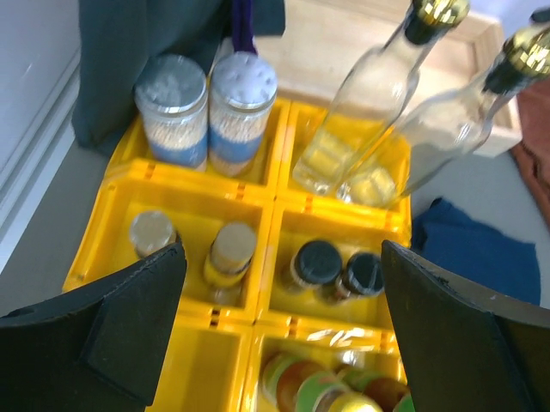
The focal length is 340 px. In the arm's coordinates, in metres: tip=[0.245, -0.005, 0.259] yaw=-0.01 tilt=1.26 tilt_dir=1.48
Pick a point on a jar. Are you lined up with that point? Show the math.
Jar: at (170, 96)
Spot straight below the gripper: (233, 302)
Gap right in the picture ~ -0.070 m
Gap up in the picture ~ 0.141 m
Picture right, in the arm's axes = (cos(yaw), sin(yaw)) = (cos(-0.01), sin(-0.01)) = (1.000, -0.010)
Picture up, in the arm's axes = (-sin(yaw), cos(yaw)) = (0.010, 1.000)
Move = gap right * picture right + gap up * picture up = -0.070 * (1.000, -0.010) + 0.141 * (0.010, 1.000) = (-0.069, 0.142) m
Goal = tip + move = (0.245, -0.005) + (-0.069, 0.142) = (0.176, 0.137) m
Distance to move = sqrt((-0.069)**2 + 0.142**2) = 0.158 m
Lined up (within 0.02 m)? 0.158 >= 0.02, so no
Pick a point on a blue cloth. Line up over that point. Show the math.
Blue cloth: at (468, 248)
Spot straight below the gripper: (233, 302)
Gap right in the picture ~ 0.290 m
Gap up in the picture ~ 0.071 m
Picture right, in the arm's axes = (cos(yaw), sin(yaw)) = (cos(-0.01), sin(-0.01)) = (1.000, -0.010)
Picture up, in the arm's axes = (-sin(yaw), cos(yaw)) = (0.010, 1.000)
Move = gap right * picture right + gap up * picture up = 0.290 * (1.000, -0.010) + 0.071 * (0.010, 1.000) = (0.291, 0.068) m
Goal = tip + move = (0.245, -0.005) + (0.291, 0.068) = (0.536, 0.063) m
Distance to move = sqrt(0.291**2 + 0.068**2) = 0.299 m
Lined up before moving (within 0.02 m)? 0.299 >= 0.02, so no
